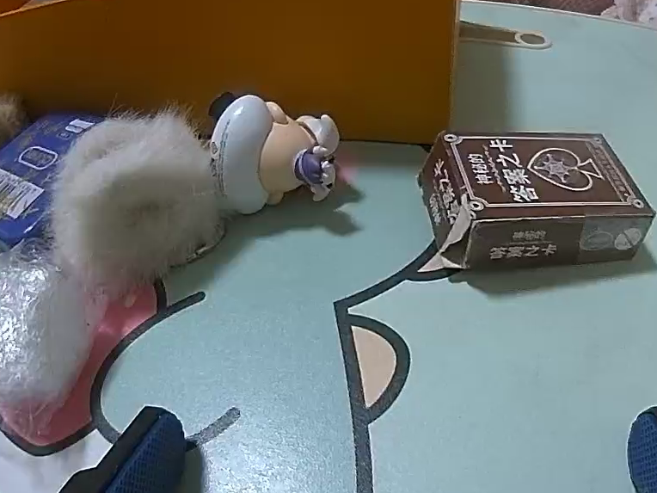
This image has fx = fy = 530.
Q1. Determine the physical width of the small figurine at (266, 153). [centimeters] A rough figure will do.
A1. Roughly 3 centimeters.

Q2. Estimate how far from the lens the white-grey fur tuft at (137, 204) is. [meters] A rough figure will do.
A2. Roughly 0.13 meters.

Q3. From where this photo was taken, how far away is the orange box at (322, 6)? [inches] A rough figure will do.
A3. Roughly 6 inches.

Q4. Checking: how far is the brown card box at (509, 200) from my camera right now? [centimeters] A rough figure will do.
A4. Roughly 13 centimeters.

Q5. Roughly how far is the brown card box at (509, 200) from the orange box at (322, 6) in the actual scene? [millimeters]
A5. Roughly 79 millimeters.

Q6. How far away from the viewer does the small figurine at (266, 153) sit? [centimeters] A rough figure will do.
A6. Roughly 14 centimeters.

